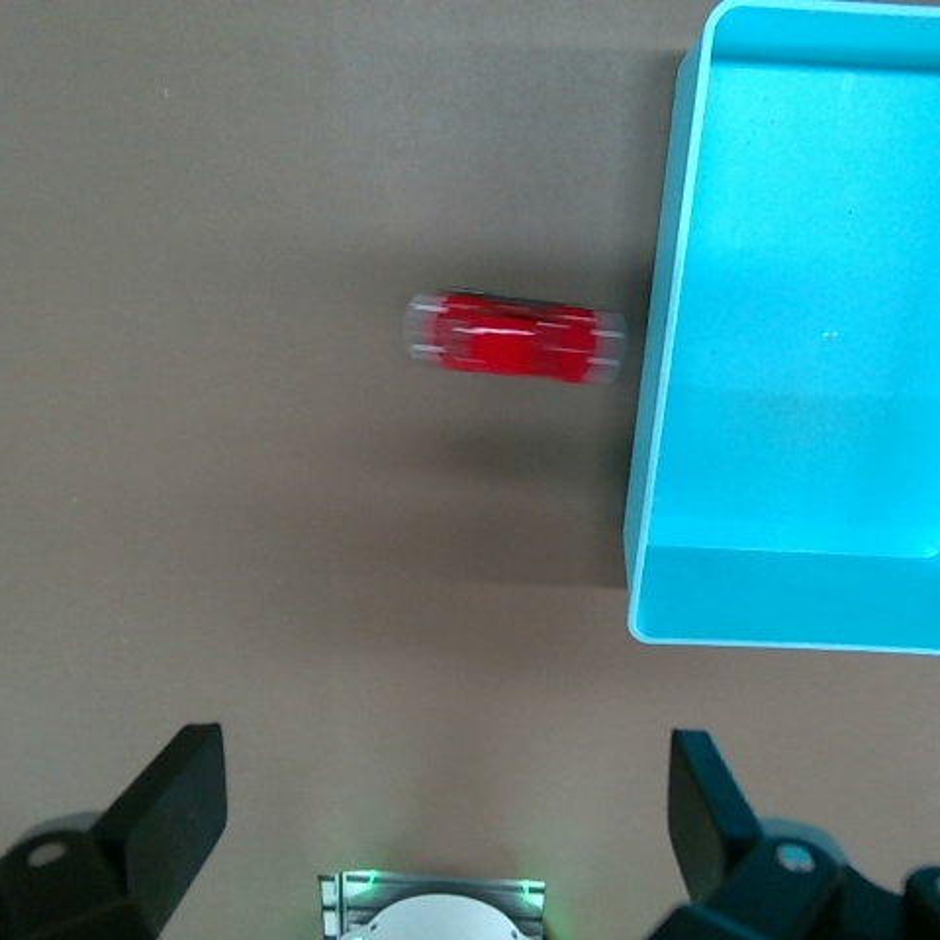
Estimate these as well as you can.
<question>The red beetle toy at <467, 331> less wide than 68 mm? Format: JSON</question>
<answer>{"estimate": true}</answer>
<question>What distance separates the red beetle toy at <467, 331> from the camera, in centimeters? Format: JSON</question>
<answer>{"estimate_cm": 43.1}</answer>
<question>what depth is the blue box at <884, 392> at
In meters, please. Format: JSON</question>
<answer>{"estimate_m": 0.477}</answer>
